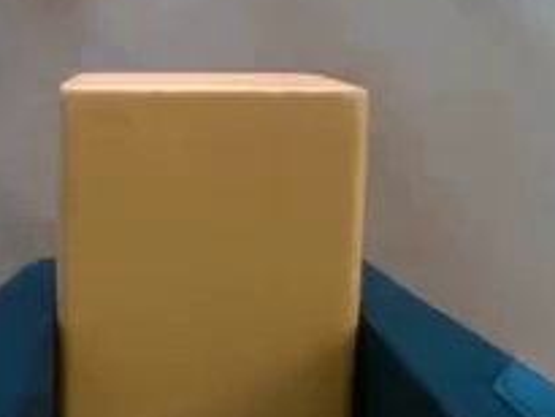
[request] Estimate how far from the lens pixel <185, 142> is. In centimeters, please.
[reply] 8.3 centimeters
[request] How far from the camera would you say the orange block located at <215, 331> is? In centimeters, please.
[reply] 8.6 centimeters
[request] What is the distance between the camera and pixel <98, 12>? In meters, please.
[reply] 0.132 meters
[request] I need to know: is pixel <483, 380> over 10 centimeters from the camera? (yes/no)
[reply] no
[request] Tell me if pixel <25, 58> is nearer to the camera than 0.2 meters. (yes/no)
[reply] yes
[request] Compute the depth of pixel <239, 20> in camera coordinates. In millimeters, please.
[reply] 132 millimeters
